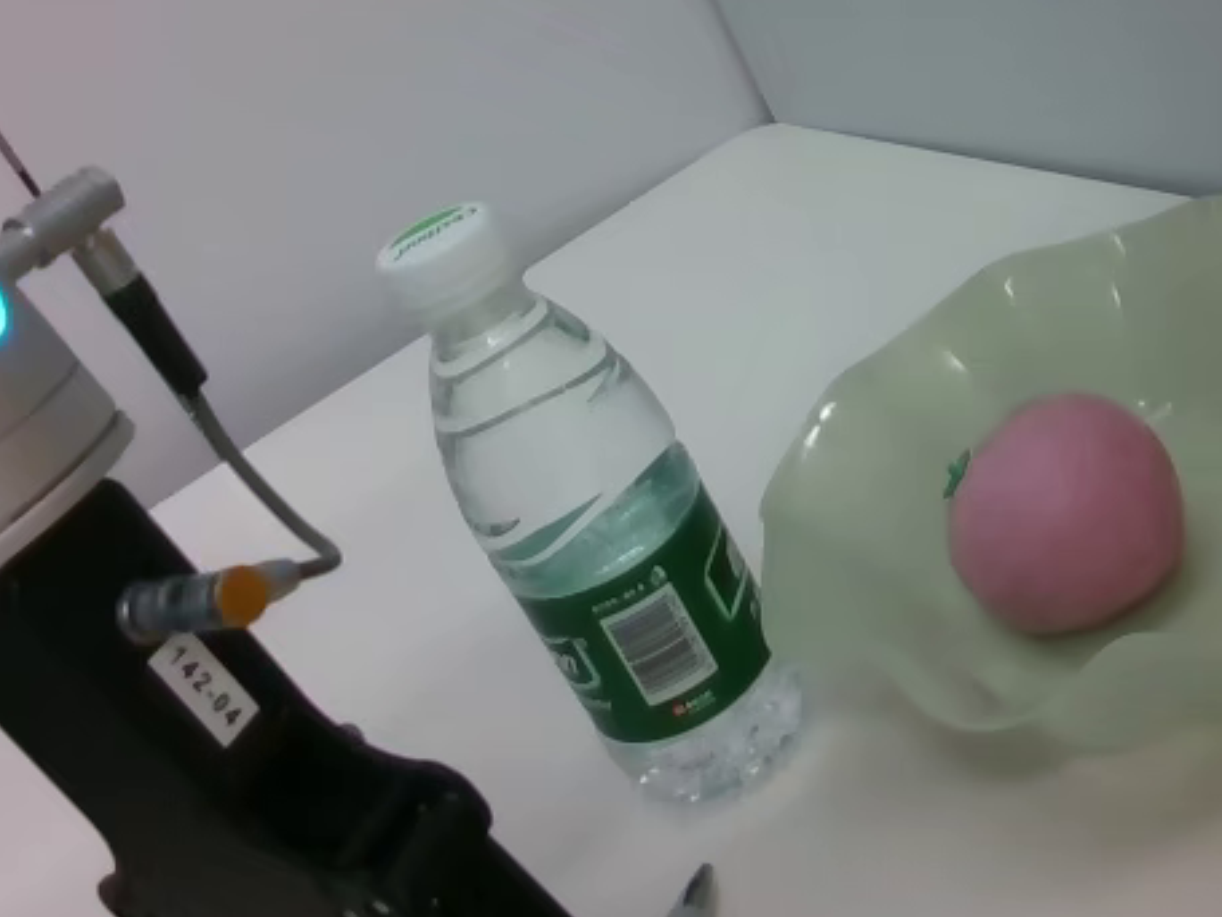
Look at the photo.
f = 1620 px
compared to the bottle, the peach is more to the right in this shot.
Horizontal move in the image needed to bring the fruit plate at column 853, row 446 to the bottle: left.
